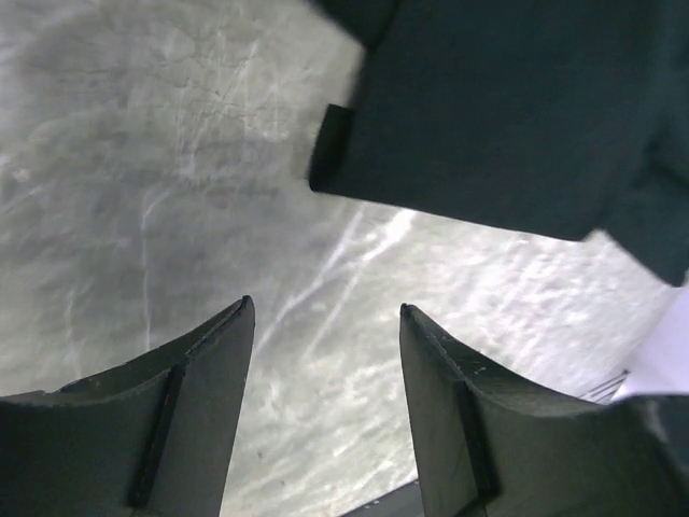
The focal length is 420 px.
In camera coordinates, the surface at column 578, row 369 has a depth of 54.3 centimeters.
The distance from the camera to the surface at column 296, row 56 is 13.0 centimeters.
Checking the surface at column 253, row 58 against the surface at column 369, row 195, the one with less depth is the surface at column 253, row 58.
